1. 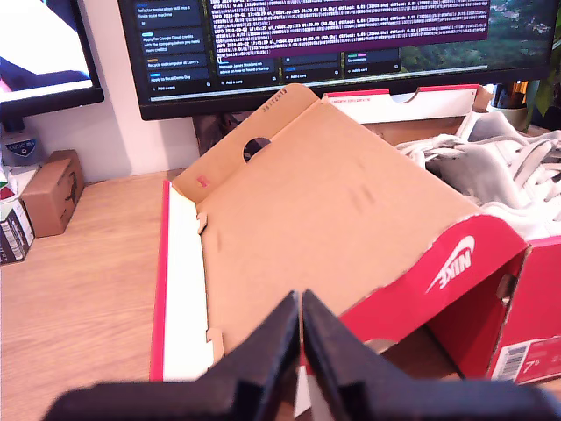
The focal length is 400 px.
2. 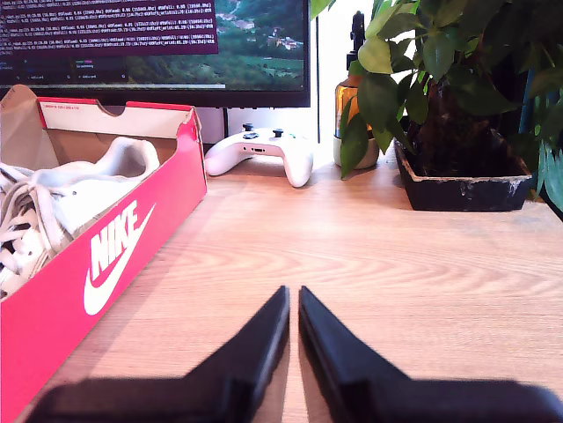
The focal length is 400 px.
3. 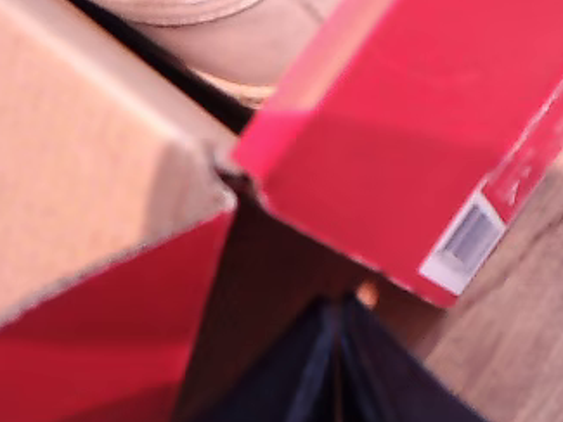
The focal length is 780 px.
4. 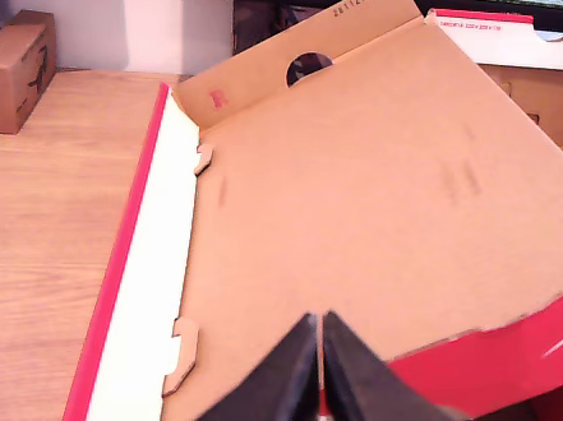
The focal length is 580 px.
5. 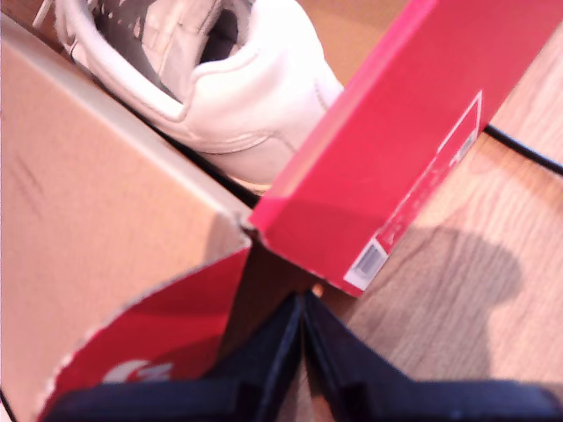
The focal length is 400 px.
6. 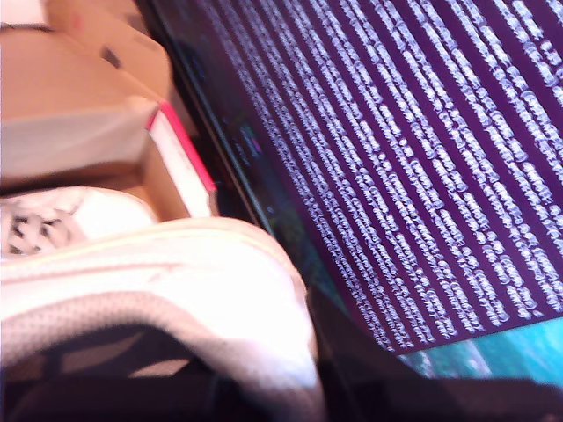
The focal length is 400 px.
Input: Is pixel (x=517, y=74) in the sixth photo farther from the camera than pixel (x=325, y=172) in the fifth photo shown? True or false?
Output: True.
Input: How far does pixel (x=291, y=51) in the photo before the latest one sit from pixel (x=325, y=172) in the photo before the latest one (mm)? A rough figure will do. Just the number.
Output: 67
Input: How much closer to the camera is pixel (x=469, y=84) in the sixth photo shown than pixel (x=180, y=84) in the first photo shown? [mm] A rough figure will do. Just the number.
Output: 263
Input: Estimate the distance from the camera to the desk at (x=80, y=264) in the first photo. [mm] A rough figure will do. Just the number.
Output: 397
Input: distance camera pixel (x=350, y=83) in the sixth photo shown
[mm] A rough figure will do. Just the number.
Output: 236
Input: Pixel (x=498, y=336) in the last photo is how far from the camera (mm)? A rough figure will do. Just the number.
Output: 215
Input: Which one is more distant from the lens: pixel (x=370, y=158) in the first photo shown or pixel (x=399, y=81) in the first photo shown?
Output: pixel (x=399, y=81) in the first photo shown
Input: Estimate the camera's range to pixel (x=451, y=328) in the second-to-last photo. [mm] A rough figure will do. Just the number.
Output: 170
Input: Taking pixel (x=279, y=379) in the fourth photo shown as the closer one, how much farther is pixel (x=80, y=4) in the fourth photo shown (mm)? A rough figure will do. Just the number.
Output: 452
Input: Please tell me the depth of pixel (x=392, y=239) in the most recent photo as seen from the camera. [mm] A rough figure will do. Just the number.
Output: 241
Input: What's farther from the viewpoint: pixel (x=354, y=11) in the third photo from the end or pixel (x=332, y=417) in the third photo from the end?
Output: pixel (x=354, y=11) in the third photo from the end
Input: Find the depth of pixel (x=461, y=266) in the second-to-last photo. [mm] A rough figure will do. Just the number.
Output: 177
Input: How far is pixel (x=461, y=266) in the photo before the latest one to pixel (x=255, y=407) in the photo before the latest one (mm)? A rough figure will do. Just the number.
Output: 137
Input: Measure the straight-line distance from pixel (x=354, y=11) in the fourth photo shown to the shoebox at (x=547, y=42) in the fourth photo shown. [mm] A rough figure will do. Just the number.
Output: 165
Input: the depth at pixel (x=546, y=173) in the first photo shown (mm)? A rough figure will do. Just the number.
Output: 353
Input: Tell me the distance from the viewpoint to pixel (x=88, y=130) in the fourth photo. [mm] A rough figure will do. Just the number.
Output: 466
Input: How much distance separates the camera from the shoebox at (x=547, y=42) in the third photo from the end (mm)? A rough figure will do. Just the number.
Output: 458
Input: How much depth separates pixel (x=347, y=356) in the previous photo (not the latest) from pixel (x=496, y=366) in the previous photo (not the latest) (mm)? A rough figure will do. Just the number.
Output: 72
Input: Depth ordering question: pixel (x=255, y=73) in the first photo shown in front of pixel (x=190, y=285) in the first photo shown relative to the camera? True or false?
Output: False.
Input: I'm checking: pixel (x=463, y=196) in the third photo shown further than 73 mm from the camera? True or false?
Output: True.
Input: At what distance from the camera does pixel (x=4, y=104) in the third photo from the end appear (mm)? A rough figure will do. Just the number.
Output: 434
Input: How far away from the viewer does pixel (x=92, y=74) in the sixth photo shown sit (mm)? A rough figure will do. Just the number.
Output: 338
